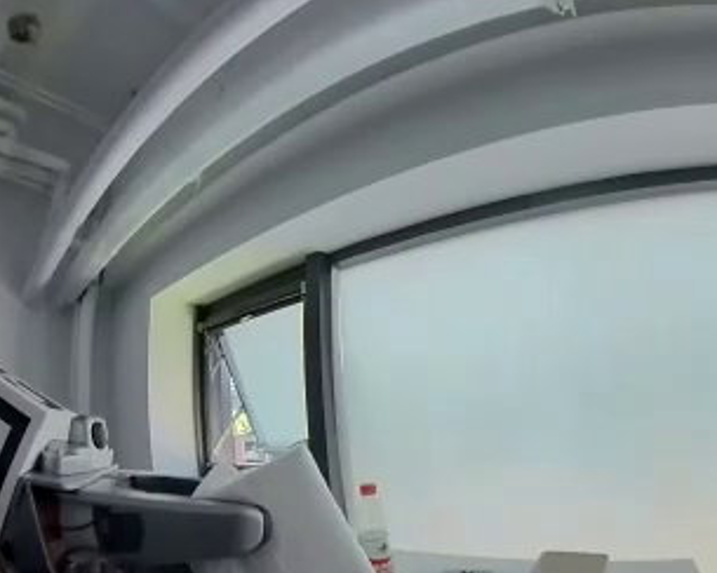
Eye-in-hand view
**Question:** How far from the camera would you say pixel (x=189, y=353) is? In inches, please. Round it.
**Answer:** Close to 73 in.

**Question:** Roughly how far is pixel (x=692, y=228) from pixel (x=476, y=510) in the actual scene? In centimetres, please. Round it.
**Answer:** Somewhere around 113 cm.

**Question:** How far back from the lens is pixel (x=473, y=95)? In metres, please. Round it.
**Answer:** Estimated at 0.95 m.

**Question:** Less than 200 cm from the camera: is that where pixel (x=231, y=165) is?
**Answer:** Yes

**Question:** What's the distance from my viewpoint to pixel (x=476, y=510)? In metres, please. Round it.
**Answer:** It's roughly 0.93 m from the lens.

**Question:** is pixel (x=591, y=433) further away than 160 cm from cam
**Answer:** No

